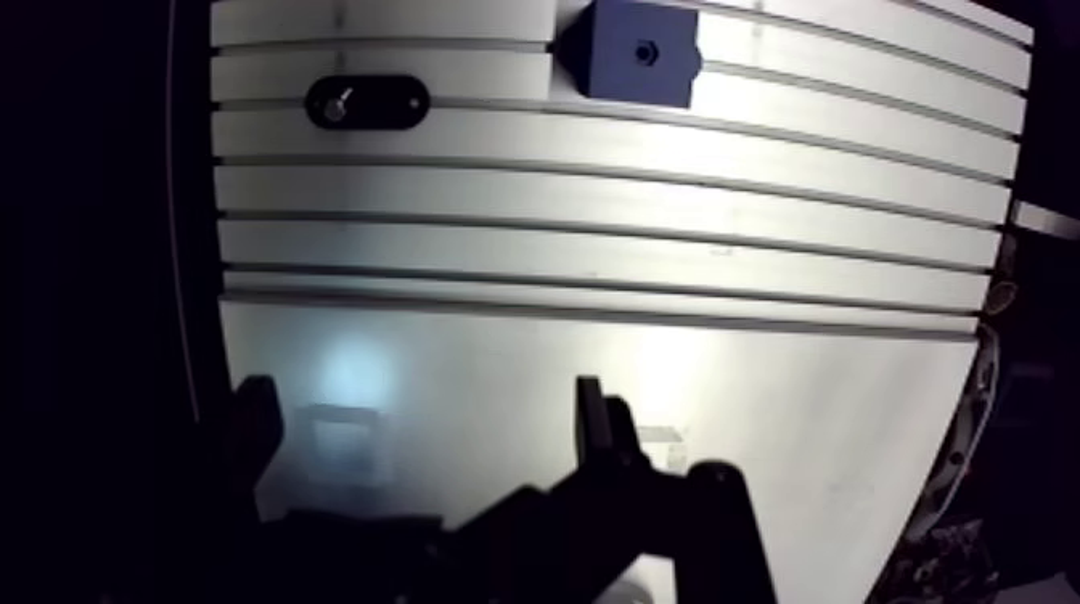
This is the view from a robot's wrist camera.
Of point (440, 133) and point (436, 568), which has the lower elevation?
Point (440, 133)
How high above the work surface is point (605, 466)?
Approximately 41.0 cm
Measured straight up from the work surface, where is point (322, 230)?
Approximately 0.0 cm
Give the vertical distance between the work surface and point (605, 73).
Approximately 7.3 cm
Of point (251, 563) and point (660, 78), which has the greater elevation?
Point (251, 563)
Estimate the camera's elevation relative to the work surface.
Approximately 51.0 cm
